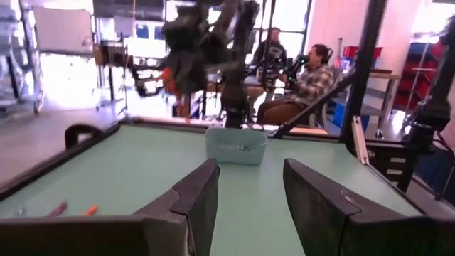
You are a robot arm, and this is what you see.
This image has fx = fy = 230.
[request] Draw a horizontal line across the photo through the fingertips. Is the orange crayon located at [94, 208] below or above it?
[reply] below
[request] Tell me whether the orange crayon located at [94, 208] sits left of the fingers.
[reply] yes
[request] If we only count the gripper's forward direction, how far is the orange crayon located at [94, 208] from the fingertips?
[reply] 7.5 in
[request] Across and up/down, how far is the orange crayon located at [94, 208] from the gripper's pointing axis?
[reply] left by 8.6 in, down by 6.9 in
